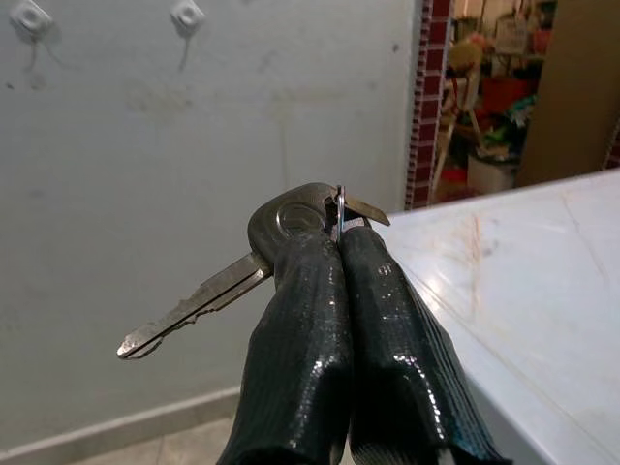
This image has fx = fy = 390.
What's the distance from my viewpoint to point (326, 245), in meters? 0.083 meters.
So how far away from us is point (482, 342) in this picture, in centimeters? 29.4 centimeters.
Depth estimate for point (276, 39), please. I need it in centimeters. 78.8 centimeters.
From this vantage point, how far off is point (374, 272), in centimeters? 7.4 centimeters.
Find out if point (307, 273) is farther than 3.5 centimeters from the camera Yes.
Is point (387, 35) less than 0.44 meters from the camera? No.
